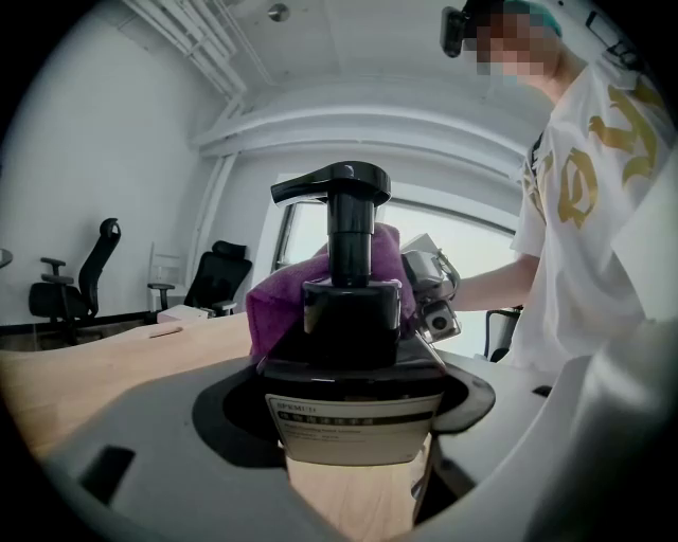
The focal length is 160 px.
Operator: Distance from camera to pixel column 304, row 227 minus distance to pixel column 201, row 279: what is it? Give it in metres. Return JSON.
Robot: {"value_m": 0.52}
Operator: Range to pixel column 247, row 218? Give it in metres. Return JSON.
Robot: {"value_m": 1.41}
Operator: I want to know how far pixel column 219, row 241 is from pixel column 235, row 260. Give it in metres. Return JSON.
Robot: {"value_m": 0.28}
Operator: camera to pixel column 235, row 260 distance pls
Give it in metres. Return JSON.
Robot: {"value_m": 1.30}
